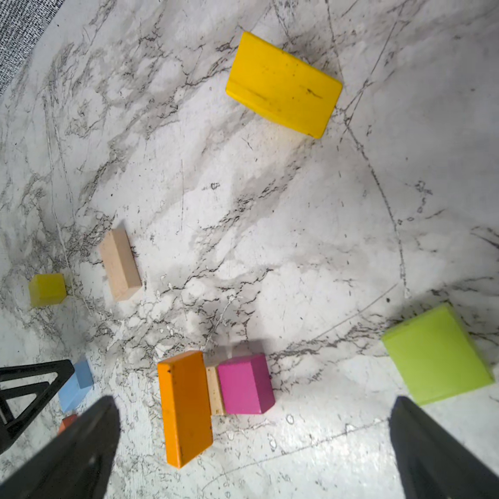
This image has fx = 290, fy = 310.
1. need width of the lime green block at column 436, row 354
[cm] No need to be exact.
3 cm.
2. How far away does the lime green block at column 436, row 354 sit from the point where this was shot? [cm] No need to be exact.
12 cm.
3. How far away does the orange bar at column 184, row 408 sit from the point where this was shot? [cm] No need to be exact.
18 cm.
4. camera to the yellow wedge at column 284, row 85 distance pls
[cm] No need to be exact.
15 cm.
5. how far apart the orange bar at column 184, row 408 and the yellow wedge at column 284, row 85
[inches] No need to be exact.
7 in.
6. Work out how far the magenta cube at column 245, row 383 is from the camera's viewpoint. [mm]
177 mm.
